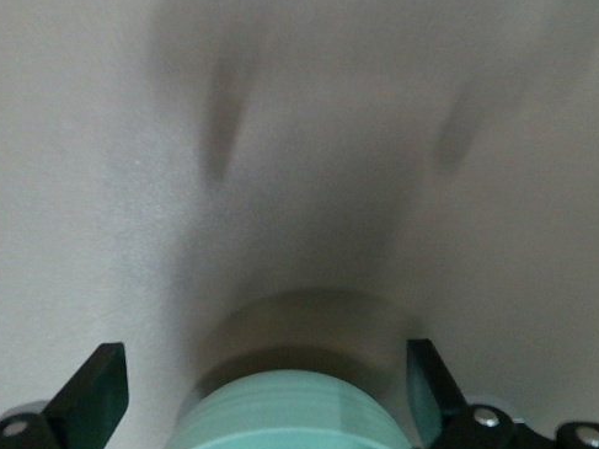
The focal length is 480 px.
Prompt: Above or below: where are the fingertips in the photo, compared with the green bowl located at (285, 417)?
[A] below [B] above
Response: B

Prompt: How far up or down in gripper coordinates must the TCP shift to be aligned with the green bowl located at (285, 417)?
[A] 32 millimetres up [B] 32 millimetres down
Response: B

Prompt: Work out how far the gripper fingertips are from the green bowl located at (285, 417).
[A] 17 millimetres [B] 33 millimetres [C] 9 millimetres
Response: B

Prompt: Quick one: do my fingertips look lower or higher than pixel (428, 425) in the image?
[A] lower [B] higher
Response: B

